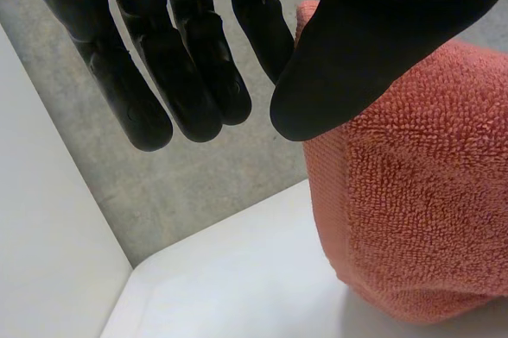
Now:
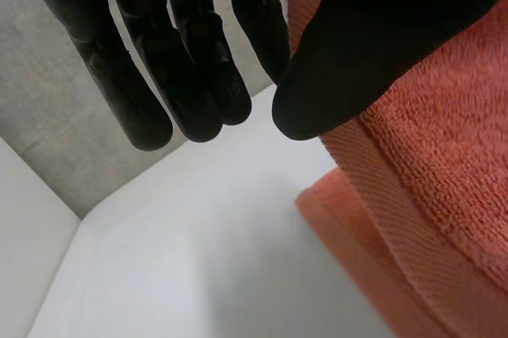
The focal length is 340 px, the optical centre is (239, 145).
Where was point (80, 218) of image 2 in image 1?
[133, 267]
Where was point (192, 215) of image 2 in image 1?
[235, 282]
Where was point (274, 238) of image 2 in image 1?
[301, 312]
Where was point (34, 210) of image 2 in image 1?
[102, 254]
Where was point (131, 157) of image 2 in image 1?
[186, 219]
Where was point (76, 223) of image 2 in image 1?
[129, 271]
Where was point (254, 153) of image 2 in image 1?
[293, 237]
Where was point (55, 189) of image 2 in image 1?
[118, 237]
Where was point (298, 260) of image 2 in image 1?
[318, 333]
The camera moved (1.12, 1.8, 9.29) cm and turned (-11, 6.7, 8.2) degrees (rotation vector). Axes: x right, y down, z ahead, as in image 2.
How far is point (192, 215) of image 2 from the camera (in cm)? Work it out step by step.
In image 1: (235, 282)
Lens distortion: small
With the camera's turn undone = (235, 282) rotated by (11, -6.7, -8.2) degrees = (211, 213)
Shift in x = 211 - 192 = 19 px
Pixels from centre = 211 - 239 = -28 px
Depth = (focal length * move right - pixels from centre * move ahead) / shift = (340 * 1.12 - (-28) * 9.29) / 19 = (380.8 - (-260.12)) / 19 = 640.92 / 19 = 33.7 cm
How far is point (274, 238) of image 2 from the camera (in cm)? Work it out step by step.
In image 1: (301, 312)
Lens distortion: small
With the camera's turn undone = (301, 312) rotated by (11, -6.7, -8.2) degrees = (275, 229)
Shift in y = 229 - 238 = -9 px, too small to triangulate
Depth by eye ~ 22.9 cm
